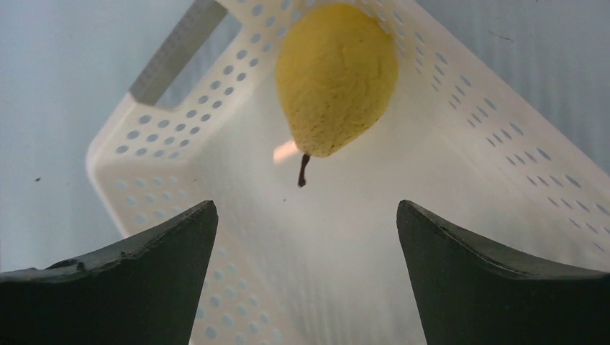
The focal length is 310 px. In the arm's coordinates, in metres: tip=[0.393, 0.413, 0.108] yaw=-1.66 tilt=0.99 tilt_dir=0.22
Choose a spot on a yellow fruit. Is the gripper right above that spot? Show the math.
Yellow fruit: at (337, 75)
Going straight down, the gripper lands at: (353, 201)
Error right in the image ≈ 0.010 m (as if seen from straight overhead; perspective puts the point's pixel left of the landing spot)
Error up in the image ≈ 0.070 m
Image right, in the arm's axes = (cos(yaw), sin(yaw)) = (cos(-1.66), sin(-1.66)) = (-0.089, -0.996)
Image up, in the arm's axes = (-sin(yaw), cos(yaw)) = (0.996, -0.089)
Move = error right × image right + error up × image up = 0.010 × (-0.089, -0.996) + 0.070 × (0.996, -0.089) = (0.069, -0.016) m
Target = tip + move = (0.393, 0.413) + (0.069, -0.016) = (0.462, 0.397) m
Length of the move = √(0.069² + (-0.016)²) = 0.071 m
Lined up (within 0.02 m)? 0.071 ≥ 0.02, so no
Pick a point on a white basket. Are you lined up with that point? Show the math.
White basket: at (144, 133)
Going straight down, the gripper lands at: (353, 201)
Error right in the image ≈ -0.131 m
Error up in the image ≈ 0.048 m
Image right, in the arm's axes = (cos(yaw), sin(yaw)) = (cos(-1.66), sin(-1.66)) = (-0.089, -0.996)
Image up, in the arm's axes = (-sin(yaw), cos(yaw)) = (0.996, -0.089)
Move = error right × image right + error up × image up = -0.131 × (-0.089, -0.996) + 0.048 × (0.996, -0.089) = (0.059, 0.126) m
Target = tip + move = (0.393, 0.413) + (0.059, 0.126) = (0.452, 0.539) m
Length of the move = √(0.059² + 0.126²) = 0.139 m
Lined up (within 0.02 m)? 0.139 ≥ 0.02, so no
